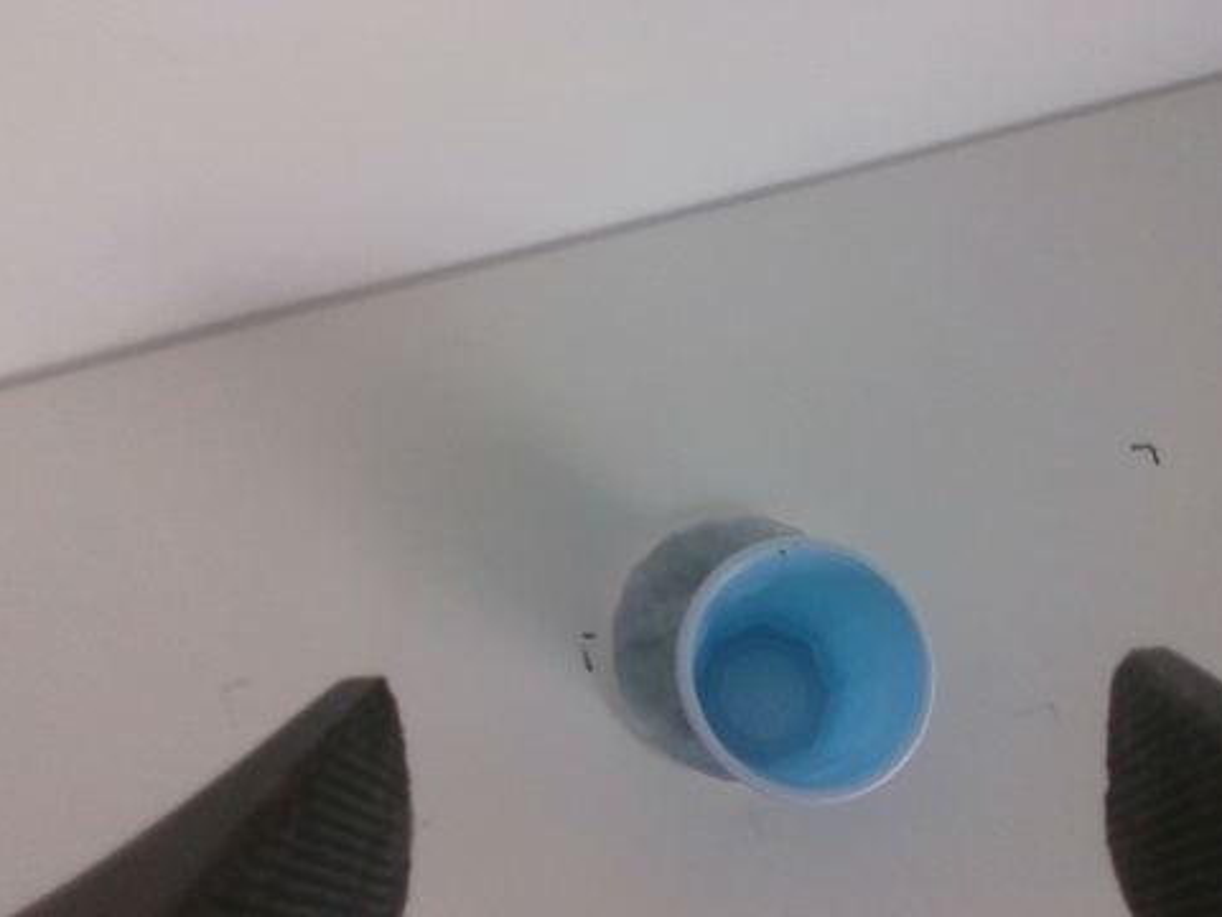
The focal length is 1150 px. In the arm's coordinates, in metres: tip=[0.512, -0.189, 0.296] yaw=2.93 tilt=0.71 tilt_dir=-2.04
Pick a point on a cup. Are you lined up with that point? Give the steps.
Cup: at (770, 638)
Spot straight below the gripper: (576, 820)
Error right in the image ≈ 0.065 m
Error up in the image ≈ 0.057 m
Image right, in the arm's axes = (cos(yaw), sin(yaw)) = (cos(2.93), sin(2.93)) = (-0.978, 0.210)
Image up, in the arm's axes = (-sin(yaw), cos(yaw)) = (-0.210, -0.978)
Move = error right × image right + error up × image up = 0.065 × (-0.978, 0.210) + 0.057 × (-0.210, -0.978) = (-0.076, -0.042) m
Goal = tip + move = (0.512, -0.189) + (-0.076, -0.042) = (0.436, -0.231) m
Length of the move = √((-0.076)² + (-0.042)²) = 0.087 m
Lined up (within 0.02 m)? 0.087 ≥ 0.02, so no
